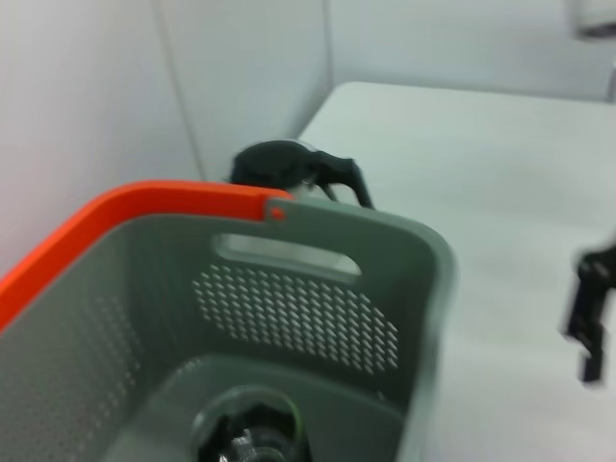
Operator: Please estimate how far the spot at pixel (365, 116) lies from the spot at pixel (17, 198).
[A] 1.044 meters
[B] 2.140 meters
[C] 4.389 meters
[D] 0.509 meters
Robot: [D] 0.509 meters
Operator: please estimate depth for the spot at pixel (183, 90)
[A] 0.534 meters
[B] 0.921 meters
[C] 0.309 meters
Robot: [A] 0.534 meters
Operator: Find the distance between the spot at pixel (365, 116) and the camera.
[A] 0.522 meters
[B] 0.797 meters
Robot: [B] 0.797 meters
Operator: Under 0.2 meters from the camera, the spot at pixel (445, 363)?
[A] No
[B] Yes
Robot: [A] No
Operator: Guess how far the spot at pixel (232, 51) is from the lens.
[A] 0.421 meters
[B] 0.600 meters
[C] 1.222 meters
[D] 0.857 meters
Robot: [B] 0.600 meters
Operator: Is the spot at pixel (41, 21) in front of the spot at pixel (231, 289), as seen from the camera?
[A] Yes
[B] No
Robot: [A] Yes
